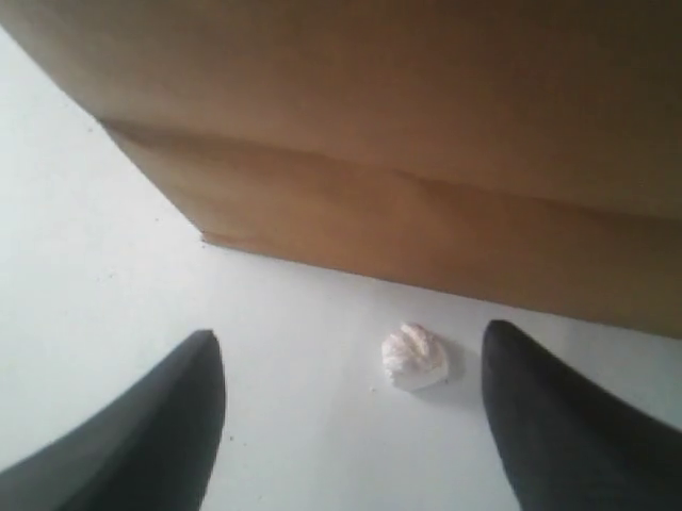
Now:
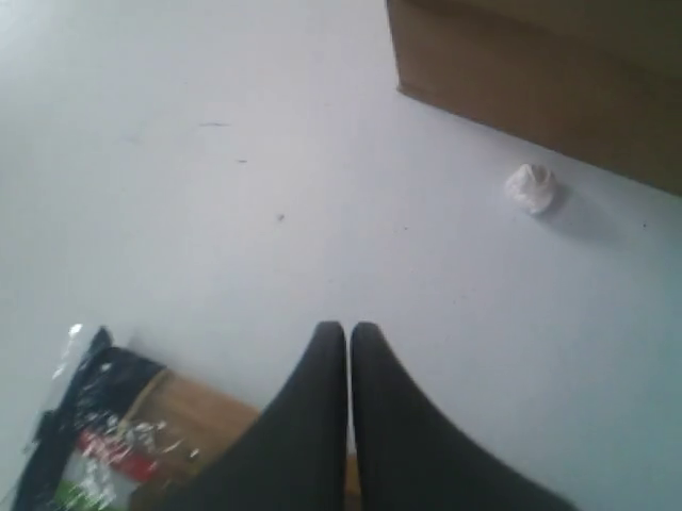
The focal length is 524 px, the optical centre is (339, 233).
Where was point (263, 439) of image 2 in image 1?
on the gripper
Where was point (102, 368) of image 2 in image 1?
out of view
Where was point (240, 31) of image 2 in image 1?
out of view
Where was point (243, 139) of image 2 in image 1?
out of view
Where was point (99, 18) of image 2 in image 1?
out of view
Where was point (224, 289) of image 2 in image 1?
out of view
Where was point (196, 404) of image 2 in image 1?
out of view
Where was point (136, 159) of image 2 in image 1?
out of view
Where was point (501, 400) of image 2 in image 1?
out of view
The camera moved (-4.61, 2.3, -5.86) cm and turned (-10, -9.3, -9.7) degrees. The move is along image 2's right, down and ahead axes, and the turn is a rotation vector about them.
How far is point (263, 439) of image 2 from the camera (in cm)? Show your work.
Same point in image 1: it moves with the camera, so can't triangulate
Depth ~ 7.4 cm
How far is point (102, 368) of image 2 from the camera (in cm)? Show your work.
Same point in image 1: out of view, so can't triangulate
Depth ~ 21.6 cm
